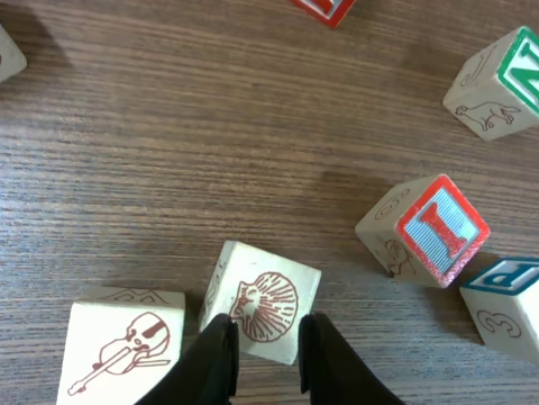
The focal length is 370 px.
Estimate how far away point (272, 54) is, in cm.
15.3
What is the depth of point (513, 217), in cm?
17.9
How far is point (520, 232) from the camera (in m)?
0.18
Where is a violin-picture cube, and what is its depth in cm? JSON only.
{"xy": [128, 342], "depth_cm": 10.4}
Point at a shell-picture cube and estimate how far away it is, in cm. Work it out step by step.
Location: (264, 303)
Edge pixels: (243, 351), (272, 254)
Size in pixels = sqrt((272 - 243)^2 + (351 - 254)^2) = 101 px
Physical size ≈ 3.0 cm
Depth = focal length * physical size / size in pixels = 370 * 3.0 / 101 = 11.0 cm
